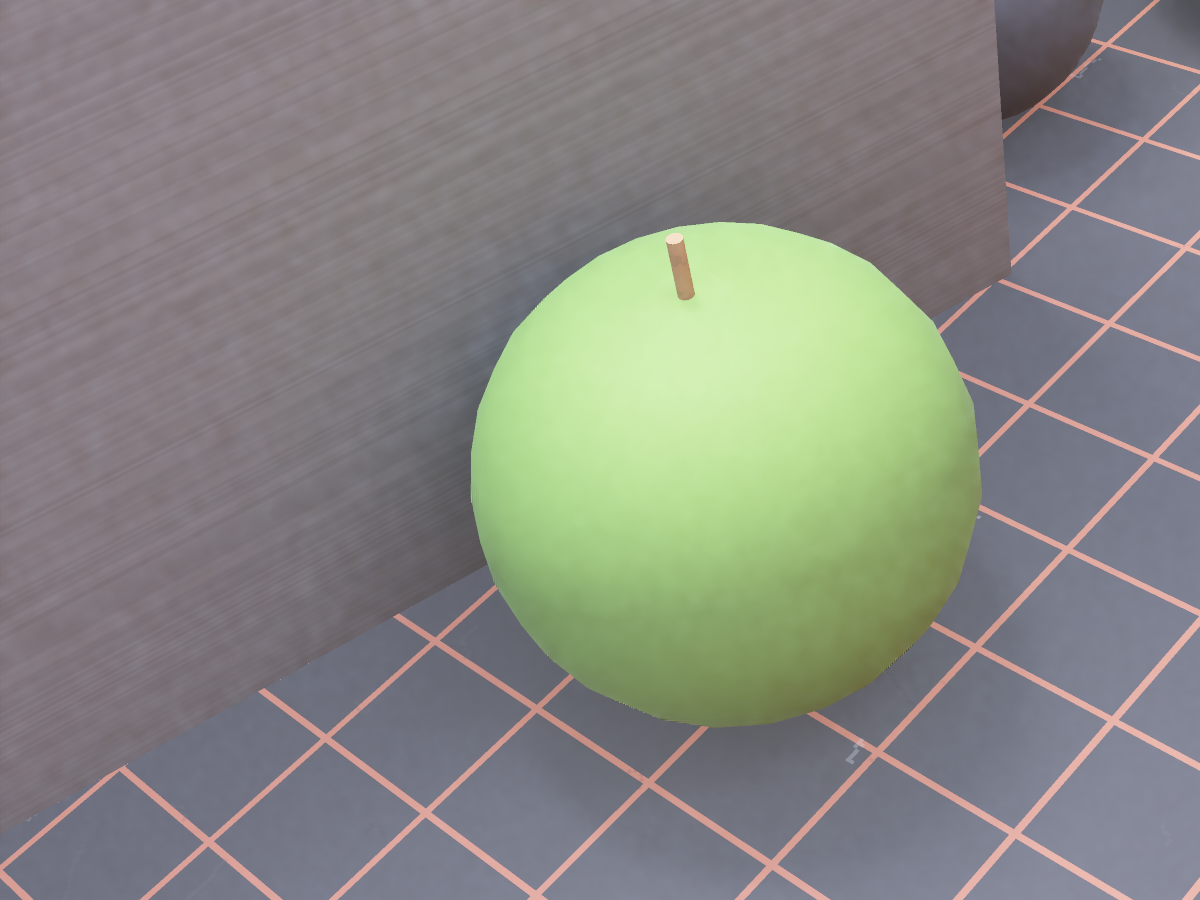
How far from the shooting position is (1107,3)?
0.436 meters

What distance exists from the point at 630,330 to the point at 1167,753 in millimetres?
103

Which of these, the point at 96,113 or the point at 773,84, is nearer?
the point at 96,113

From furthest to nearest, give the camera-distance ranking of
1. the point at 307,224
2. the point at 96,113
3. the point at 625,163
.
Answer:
the point at 625,163
the point at 307,224
the point at 96,113

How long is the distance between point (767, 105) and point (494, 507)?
8.7 cm

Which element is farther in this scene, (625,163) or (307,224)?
(625,163)

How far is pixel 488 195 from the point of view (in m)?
0.304

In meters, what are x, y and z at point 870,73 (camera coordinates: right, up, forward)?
(0.046, 0.064, 0.331)

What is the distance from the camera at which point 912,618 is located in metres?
0.282

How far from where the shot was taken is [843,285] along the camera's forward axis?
0.281 m

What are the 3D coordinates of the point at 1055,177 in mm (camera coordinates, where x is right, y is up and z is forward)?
(92, 55, 396)

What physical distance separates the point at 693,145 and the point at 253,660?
114mm

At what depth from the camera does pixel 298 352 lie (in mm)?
302

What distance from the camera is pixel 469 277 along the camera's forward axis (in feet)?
1.021

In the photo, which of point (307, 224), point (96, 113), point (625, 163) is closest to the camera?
point (96, 113)

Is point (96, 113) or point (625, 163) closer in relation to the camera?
point (96, 113)

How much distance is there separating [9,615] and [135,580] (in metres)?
0.020

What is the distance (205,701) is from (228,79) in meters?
0.113

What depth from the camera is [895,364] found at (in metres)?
0.275

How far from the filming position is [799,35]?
1.044ft

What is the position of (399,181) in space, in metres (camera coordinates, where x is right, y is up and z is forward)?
(-0.030, 0.040, 0.295)

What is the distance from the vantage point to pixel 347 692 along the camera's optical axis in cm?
33.3

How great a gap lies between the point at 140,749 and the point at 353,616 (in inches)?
1.65
